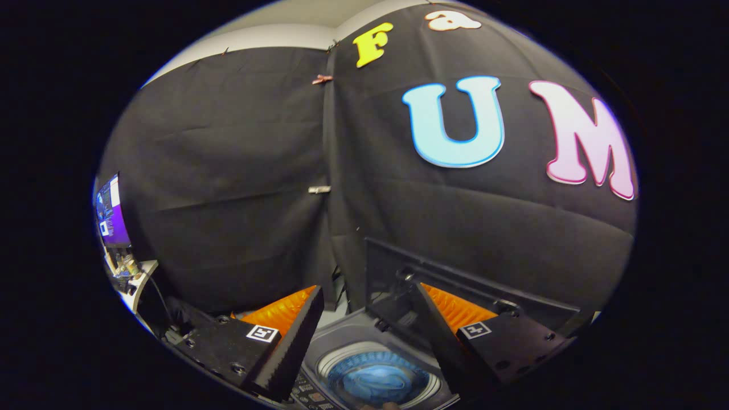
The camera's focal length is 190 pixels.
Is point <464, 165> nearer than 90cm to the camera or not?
yes
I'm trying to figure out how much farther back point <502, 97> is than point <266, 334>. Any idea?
23.0cm
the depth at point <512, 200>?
37.5cm
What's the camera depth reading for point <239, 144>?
63.7cm
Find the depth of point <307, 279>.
107.8cm
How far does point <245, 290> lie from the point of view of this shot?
82.3cm
